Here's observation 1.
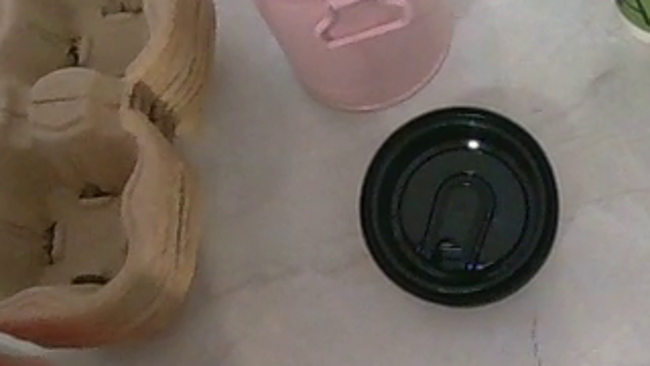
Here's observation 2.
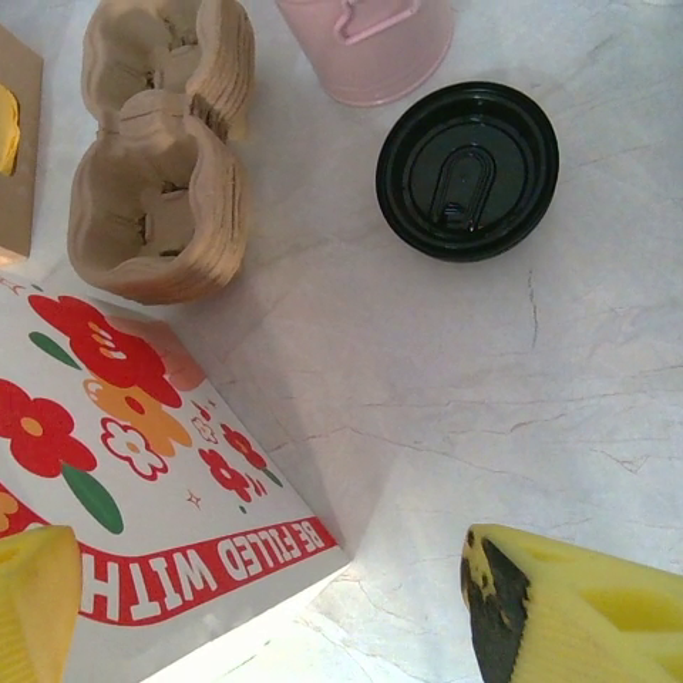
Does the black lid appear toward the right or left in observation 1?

right

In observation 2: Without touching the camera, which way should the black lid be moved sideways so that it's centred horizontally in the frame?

left

